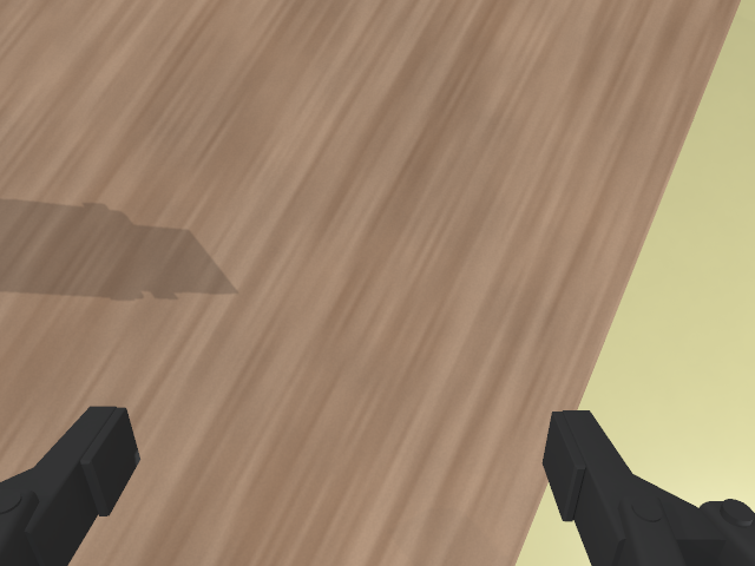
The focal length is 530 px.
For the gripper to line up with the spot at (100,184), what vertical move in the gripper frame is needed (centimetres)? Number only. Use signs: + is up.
3.1
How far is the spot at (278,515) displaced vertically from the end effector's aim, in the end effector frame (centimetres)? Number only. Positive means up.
-5.6
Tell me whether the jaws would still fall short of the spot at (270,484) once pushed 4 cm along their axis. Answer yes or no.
no
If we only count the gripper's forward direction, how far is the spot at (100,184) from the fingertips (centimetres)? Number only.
9.2
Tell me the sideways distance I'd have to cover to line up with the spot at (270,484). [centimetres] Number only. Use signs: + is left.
2.6
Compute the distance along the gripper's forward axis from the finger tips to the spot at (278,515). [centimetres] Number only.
2.4
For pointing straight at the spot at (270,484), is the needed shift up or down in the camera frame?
down
